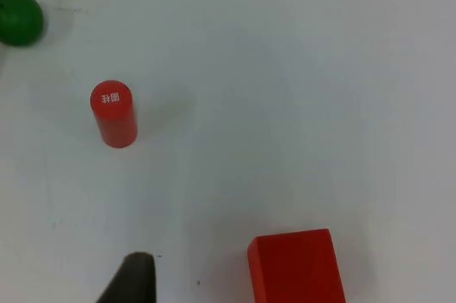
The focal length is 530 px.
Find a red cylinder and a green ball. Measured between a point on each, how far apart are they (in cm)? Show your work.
Red cylinder: at (113, 114), depth ≈ 35.7 cm
Green ball: at (15, 17), depth ≈ 41.8 cm
Offset in the image plane ≈ 11.6 cm
Depth offset = 41.8 − 35.7 = 6.1 cm
Total distance = √(offset in the image plane² + depth offset²) = √(11.6² + 6.1²) = 13.1 cm
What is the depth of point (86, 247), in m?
0.385
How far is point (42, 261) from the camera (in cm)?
38.2
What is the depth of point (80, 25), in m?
0.456
